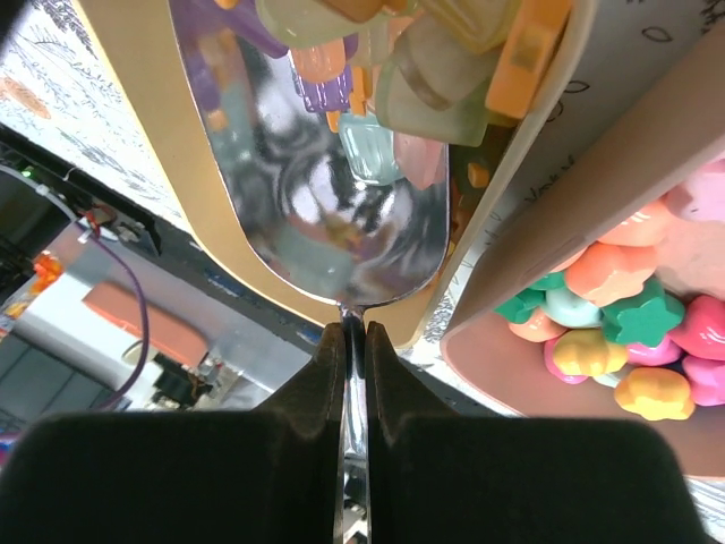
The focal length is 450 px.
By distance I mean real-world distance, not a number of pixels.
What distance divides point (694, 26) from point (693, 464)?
15.4 centimetres

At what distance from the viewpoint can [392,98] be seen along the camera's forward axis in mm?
70

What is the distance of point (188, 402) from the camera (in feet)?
3.425

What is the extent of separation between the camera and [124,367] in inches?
83.59

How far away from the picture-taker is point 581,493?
0.101ft

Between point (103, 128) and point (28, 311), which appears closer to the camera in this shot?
point (103, 128)

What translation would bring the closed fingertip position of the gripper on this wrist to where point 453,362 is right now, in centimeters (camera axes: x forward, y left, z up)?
(1.8, -3.5, -1.3)

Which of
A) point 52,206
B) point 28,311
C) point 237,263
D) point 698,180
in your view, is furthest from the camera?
point 28,311

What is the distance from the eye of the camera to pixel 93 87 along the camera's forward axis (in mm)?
212

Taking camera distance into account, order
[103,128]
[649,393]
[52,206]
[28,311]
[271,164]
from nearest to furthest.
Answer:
[271,164] < [649,393] < [103,128] < [52,206] < [28,311]

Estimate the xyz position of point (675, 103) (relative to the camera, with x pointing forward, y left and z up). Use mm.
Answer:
(80, -57, 31)

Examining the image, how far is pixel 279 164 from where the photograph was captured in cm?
12.2

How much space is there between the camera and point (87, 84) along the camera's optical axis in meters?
0.213

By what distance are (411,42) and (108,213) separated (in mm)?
364

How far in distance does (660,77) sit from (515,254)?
0.165 ft

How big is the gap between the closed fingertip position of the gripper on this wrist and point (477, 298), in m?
0.041

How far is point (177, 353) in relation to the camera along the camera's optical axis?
635 millimetres

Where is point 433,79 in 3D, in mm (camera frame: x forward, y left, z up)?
(65, -10, 29)

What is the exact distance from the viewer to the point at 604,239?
120mm

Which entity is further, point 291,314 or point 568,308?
point 291,314

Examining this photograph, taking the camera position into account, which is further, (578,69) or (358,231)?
(358,231)

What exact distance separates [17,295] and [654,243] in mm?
415

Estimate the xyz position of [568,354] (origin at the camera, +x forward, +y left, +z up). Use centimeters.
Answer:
(15.2, -7.0, -2.6)

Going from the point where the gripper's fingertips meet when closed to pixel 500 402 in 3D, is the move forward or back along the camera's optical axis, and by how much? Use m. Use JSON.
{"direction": "forward", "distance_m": 0.030}

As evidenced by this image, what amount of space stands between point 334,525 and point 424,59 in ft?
0.240

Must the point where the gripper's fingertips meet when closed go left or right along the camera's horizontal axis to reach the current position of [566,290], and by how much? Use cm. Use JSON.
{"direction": "right", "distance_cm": 6.9}

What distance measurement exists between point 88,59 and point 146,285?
40.3 cm
